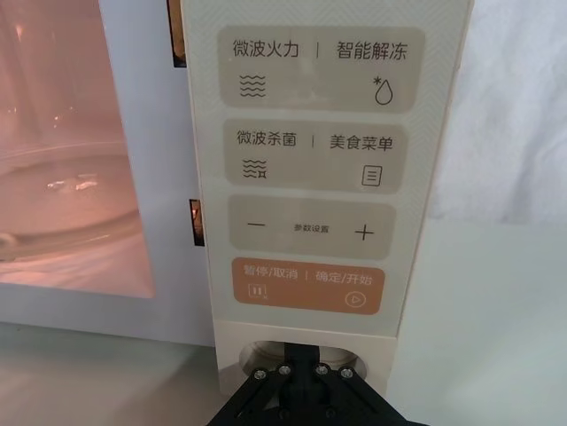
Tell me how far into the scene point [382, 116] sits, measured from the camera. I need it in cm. 10.5 cm
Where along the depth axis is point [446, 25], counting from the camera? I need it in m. 0.093 m
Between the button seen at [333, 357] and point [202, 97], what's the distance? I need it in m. 0.129 m
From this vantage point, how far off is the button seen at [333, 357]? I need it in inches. 6.5 in
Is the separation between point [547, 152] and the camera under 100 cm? Yes
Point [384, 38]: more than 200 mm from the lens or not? No
